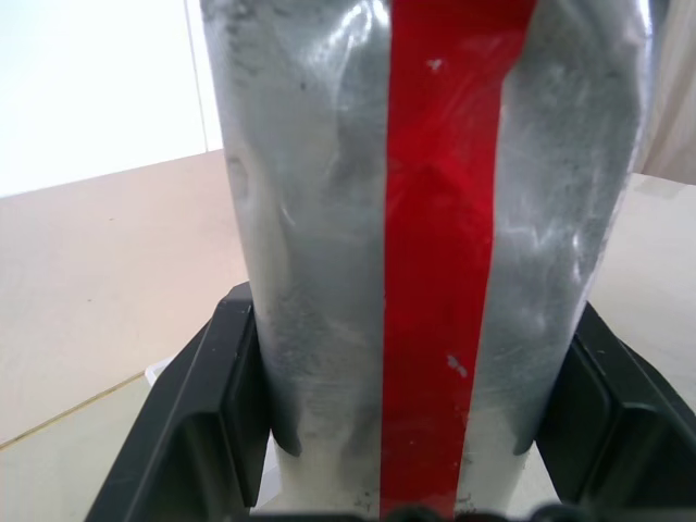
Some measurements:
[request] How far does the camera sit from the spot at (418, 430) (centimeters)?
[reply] roughly 6.4 cm
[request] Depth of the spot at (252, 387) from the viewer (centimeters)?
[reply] roughly 6.7 cm
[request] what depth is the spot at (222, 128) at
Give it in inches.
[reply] roughly 2.4 in
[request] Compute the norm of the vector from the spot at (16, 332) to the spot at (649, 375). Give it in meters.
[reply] roughly 0.360 m
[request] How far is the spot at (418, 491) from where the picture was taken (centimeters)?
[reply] roughly 6.9 cm
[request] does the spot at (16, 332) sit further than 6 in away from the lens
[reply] yep
